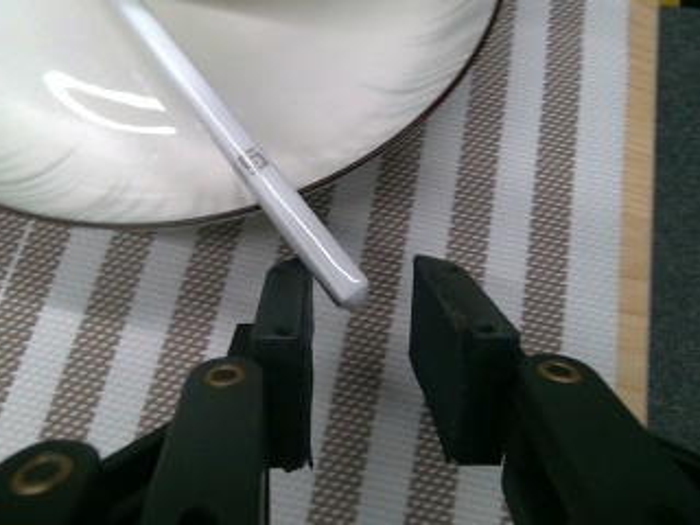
Ranking the spot at pixel [158, 267] and the spot at pixel [659, 189] by depth, the farther comes out as the spot at pixel [659, 189].
The spot at pixel [165, 254] and the spot at pixel [659, 189] sit about 95.5 cm from each other.
From the lens, the spot at pixel [141, 213] is about 10.9 cm away.
